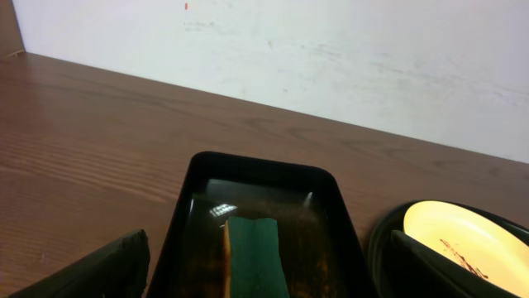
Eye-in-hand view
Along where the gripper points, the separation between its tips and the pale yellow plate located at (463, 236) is 20cm.
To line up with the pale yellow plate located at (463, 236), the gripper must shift right.
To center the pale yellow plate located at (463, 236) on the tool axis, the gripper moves 26cm right and 19cm down.
